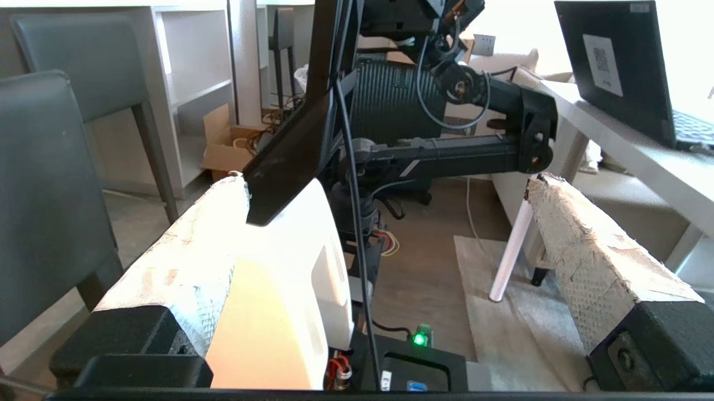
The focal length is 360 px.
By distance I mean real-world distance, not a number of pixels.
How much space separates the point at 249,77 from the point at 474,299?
58.48 inches

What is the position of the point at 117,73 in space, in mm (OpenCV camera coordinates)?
(-712, -394, 1072)

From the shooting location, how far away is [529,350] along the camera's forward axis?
1.066 meters

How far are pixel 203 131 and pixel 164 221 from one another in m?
0.465

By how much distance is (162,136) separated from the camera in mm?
1441

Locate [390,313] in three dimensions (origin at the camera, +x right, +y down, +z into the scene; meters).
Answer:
(0.101, 0.342, 1.163)

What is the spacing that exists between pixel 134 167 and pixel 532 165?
5.090ft

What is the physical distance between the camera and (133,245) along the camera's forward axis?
143.0cm

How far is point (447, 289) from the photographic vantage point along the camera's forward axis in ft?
4.174

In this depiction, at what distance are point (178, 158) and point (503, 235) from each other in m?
1.411

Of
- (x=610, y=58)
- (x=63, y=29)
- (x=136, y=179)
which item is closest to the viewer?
(x=610, y=58)

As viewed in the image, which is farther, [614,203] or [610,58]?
[614,203]

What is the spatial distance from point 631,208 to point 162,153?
5.030 ft

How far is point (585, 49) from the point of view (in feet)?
2.137

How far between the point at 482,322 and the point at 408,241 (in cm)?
46.1

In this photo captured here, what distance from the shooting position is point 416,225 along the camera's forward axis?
162.1 centimetres

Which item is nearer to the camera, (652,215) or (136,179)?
(652,215)

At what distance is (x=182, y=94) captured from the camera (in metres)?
1.535

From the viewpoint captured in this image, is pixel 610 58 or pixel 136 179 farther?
pixel 136 179

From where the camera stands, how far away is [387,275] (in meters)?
1.319

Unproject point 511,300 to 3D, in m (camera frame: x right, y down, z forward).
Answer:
(0.522, 0.321, 1.241)

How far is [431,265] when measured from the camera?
138.4 cm

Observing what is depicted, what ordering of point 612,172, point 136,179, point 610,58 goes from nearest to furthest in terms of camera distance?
point 610,58, point 612,172, point 136,179
